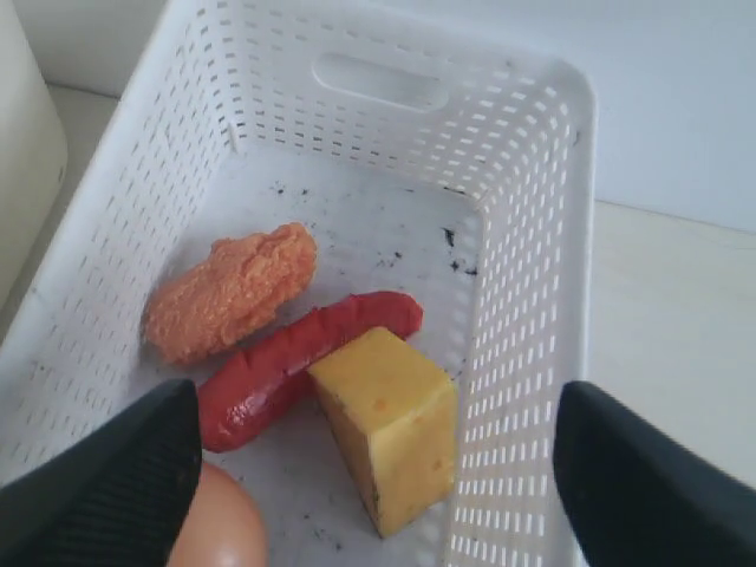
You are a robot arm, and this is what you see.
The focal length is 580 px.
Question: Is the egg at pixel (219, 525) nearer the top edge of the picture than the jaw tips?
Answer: No

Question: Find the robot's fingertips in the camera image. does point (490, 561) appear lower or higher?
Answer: Lower

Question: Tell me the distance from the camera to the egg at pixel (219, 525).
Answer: 0.171 m

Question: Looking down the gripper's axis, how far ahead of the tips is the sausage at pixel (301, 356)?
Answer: 0.083 m

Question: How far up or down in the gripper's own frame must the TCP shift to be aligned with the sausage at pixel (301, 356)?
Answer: Down 0.032 m

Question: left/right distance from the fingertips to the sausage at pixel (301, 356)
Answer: Left 0.027 m

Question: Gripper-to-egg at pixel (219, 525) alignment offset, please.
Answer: Left 0.047 m and down 0.059 m

